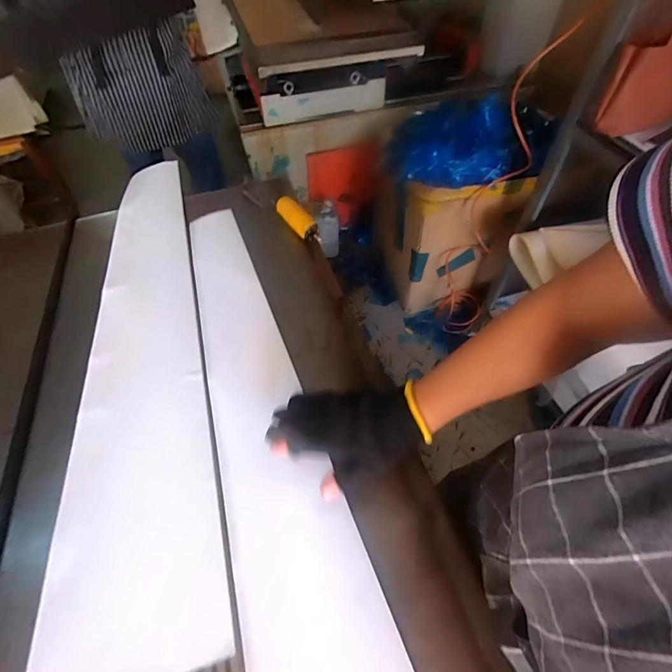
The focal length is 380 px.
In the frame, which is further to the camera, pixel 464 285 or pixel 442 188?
pixel 464 285

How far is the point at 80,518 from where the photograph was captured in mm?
450

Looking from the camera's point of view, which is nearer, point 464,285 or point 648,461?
point 648,461

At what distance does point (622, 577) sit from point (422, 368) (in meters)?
1.294

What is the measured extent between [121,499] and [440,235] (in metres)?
1.126

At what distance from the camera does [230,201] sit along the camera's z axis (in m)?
0.772

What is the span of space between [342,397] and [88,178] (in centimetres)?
194.4

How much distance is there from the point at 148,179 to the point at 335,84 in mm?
743

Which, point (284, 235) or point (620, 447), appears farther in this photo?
point (284, 235)

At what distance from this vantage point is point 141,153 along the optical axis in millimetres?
1399

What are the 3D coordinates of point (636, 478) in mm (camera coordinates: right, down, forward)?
(142, 67, 181)

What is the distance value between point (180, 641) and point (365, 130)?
1.492 meters

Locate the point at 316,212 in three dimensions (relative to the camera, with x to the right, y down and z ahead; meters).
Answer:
(-0.080, -0.507, 1.573)

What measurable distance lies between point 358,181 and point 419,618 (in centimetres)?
154.4

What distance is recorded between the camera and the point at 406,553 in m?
0.418

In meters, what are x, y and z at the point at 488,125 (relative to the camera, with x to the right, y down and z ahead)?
(0.471, -0.652, 1.182)

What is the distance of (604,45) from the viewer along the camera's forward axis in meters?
0.855

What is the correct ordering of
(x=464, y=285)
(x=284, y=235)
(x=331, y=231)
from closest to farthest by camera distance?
(x=284, y=235)
(x=464, y=285)
(x=331, y=231)

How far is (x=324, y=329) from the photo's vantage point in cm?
58.3

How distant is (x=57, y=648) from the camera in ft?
1.207

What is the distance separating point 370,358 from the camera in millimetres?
555

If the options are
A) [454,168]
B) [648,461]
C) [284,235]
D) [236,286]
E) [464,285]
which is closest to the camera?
[648,461]

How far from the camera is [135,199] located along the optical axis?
0.769m
